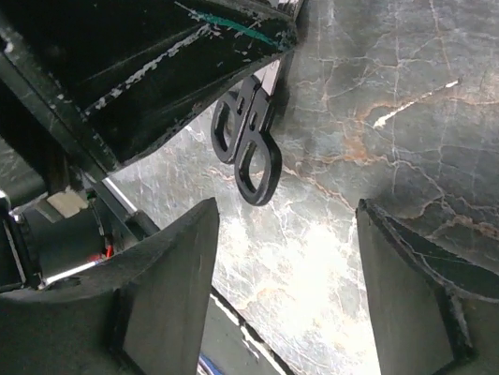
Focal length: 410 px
Query: Would the gripper still be short of the scissors at pixel <242, 140> after advancing 3 cm in the direction it points? True or false?
Result: True.
Query: Identify whether the scissors at pixel <242, 140> is left or right of the gripper in the image.
Result: It's left for the scissors at pixel <242, 140>.
